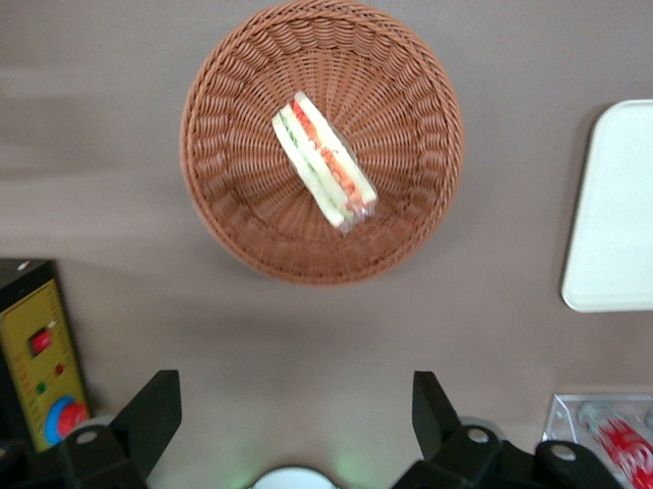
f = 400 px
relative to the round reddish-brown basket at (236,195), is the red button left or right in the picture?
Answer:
Left.
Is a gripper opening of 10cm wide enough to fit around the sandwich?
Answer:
Yes.
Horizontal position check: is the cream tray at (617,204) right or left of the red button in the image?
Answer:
Right.
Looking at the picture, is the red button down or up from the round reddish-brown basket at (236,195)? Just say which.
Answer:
Down.
